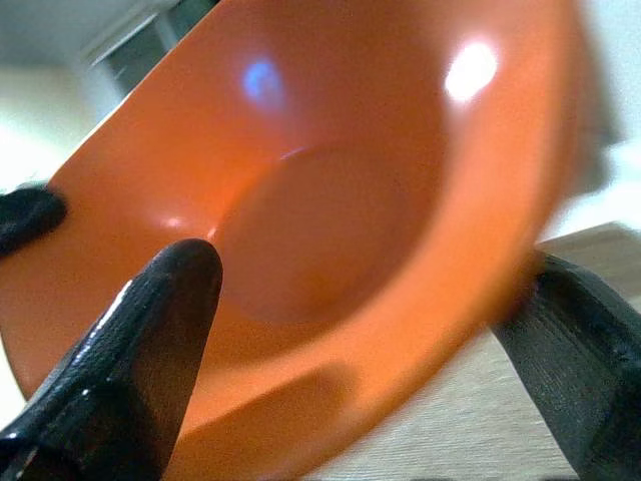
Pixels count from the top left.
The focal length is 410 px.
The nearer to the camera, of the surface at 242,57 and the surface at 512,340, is the surface at 512,340.
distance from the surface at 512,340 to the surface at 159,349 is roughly 7.1 centimeters
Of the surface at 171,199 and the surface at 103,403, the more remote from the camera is the surface at 171,199.
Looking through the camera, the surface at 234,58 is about 20.8 centimeters away.
